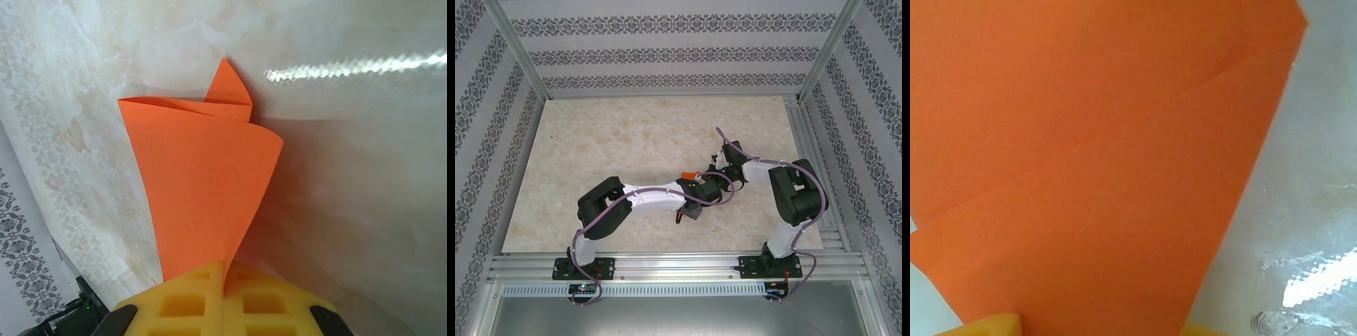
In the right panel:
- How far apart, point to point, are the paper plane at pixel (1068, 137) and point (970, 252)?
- 3.7 cm
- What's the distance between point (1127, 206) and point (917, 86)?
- 5.9 cm
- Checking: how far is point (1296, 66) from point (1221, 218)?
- 3.5 cm
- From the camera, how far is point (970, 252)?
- 9.6 cm
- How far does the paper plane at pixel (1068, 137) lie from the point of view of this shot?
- 9.4 cm
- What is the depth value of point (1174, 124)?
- 8.8 cm
